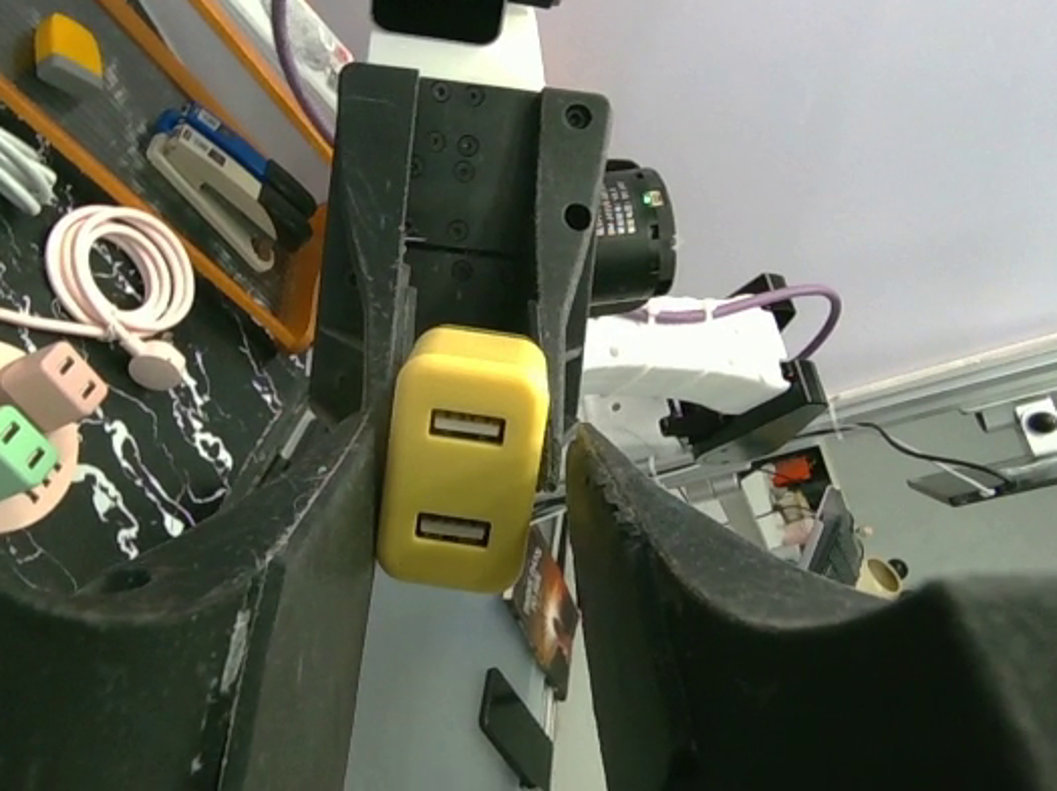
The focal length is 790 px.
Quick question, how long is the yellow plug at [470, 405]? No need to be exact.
4 cm
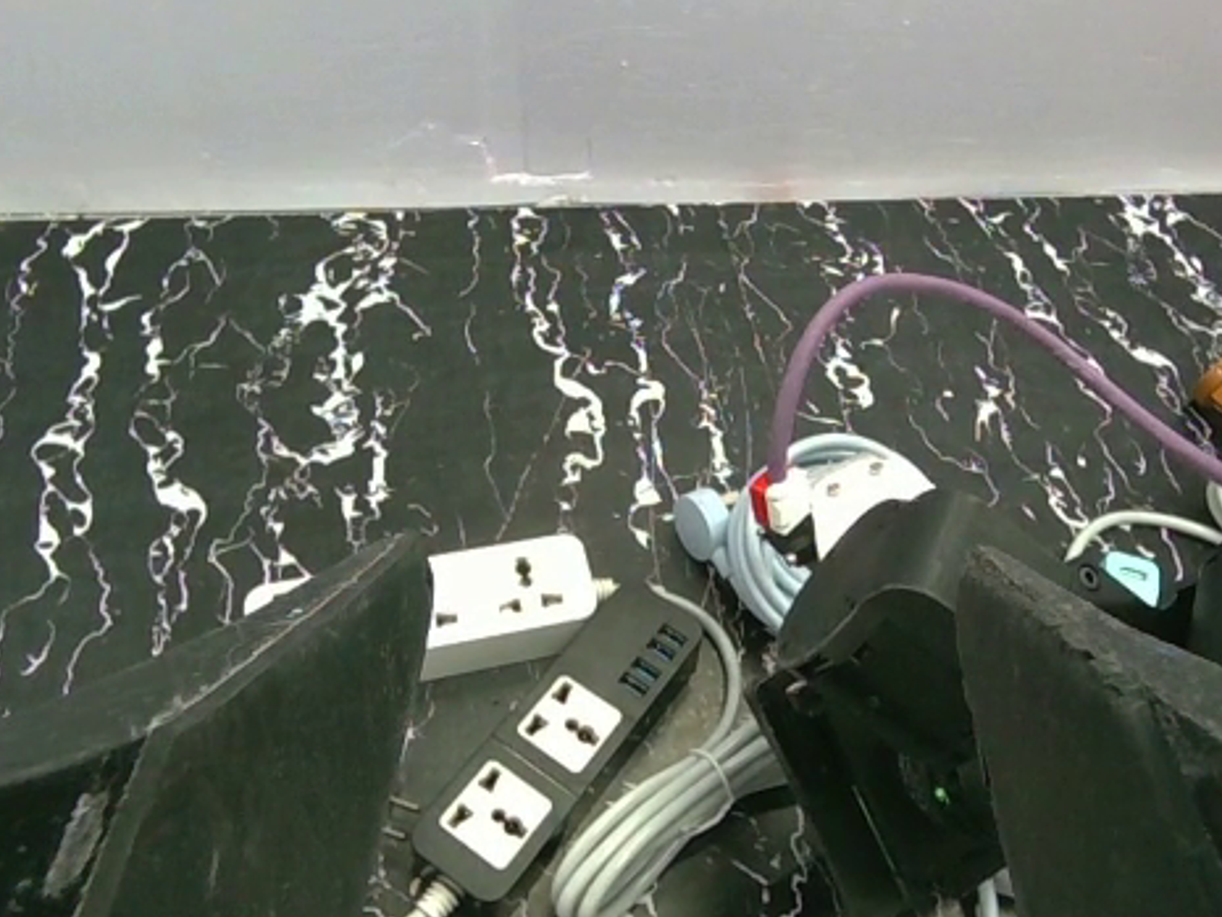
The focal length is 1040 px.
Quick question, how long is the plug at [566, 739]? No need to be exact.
15 cm
